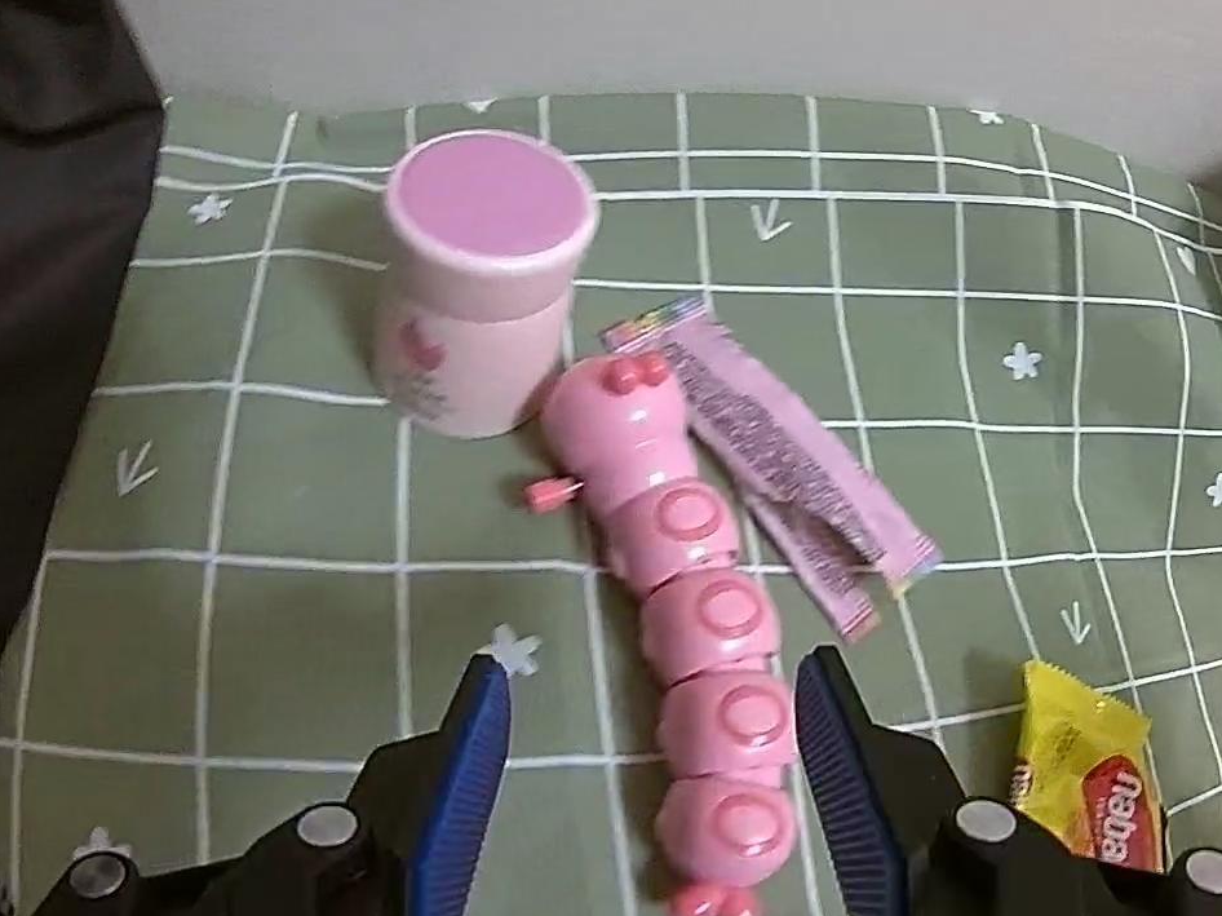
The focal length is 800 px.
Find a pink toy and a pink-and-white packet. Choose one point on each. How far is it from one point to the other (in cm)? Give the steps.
Pink toy: at (609, 414), depth ≈ 19.4 cm
Pink-and-white packet: at (810, 495), depth ≈ 21.7 cm
Offset in the image plane ≈ 5.8 cm
Depth offset = 21.7 - 19.4 = 2.3 cm
Distance = √(offset in the image plane² + depth offset²) = √(5.8² + 2.3²) = 6.2 cm
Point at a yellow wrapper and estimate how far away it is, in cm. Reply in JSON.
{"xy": [1083, 780], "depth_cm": 19.3}
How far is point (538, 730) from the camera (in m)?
0.178
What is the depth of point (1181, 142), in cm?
26.8
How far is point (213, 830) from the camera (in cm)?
14.4
